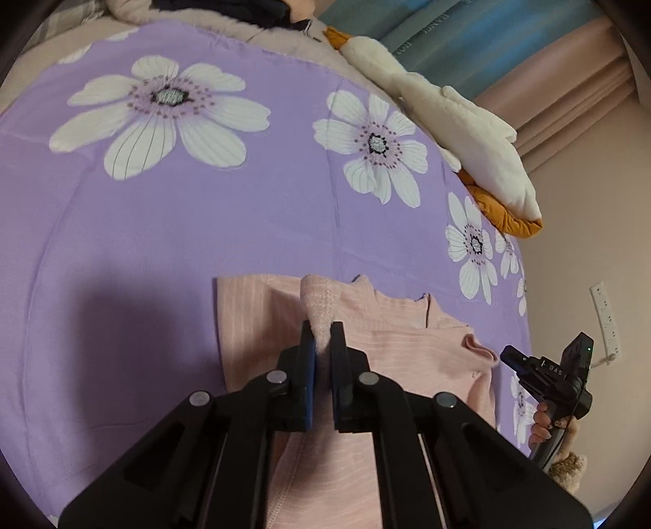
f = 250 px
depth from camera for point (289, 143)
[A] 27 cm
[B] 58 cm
A
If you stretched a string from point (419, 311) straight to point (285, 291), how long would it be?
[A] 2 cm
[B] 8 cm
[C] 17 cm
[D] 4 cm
C
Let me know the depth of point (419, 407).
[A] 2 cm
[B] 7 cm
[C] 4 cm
B
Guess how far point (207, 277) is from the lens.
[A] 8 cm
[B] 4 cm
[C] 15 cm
C
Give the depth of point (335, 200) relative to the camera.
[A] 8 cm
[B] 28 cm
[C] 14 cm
B
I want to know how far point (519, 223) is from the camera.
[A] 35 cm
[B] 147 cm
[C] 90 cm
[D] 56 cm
D
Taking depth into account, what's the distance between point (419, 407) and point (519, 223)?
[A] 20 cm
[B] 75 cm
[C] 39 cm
B
